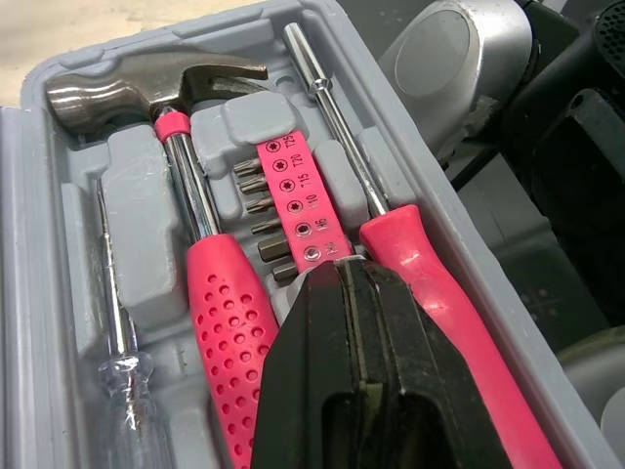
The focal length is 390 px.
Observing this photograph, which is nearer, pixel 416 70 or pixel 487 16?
pixel 487 16

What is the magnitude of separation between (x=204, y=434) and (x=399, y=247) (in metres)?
0.07

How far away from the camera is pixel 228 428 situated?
9.0cm

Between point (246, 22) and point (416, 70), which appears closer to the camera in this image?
point (246, 22)

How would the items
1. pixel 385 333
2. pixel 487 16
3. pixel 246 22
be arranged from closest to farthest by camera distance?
pixel 385 333, pixel 246 22, pixel 487 16

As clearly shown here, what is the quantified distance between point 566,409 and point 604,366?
152 mm

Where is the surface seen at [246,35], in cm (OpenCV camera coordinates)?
(-2.6, -7.6, 14.5)

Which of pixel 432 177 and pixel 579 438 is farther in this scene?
pixel 432 177

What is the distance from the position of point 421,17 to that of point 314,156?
0.625 ft

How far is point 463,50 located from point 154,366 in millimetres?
229

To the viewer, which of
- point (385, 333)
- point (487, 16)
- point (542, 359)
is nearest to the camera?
point (385, 333)

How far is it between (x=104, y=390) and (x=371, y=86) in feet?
0.39

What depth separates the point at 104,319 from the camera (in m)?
0.10

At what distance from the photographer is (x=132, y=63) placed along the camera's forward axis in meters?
0.14

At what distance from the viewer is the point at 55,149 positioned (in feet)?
0.39

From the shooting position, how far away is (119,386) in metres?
0.10

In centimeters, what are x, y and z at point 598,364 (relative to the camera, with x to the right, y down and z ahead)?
(14.8, 6.8, 20.0)

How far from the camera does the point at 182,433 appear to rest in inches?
3.76

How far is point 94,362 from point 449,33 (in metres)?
0.25

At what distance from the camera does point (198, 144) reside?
12.3cm

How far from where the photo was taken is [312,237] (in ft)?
0.35

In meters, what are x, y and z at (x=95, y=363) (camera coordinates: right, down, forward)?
(-0.056, 0.033, 0.098)

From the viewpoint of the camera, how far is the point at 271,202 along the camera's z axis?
117mm
